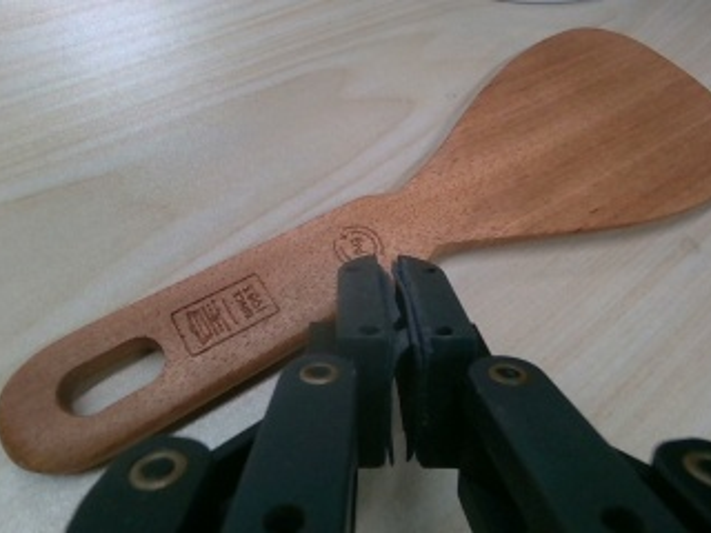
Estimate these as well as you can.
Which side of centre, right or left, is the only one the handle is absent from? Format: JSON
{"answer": "right"}

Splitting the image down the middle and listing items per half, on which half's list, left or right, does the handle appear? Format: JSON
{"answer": "left"}

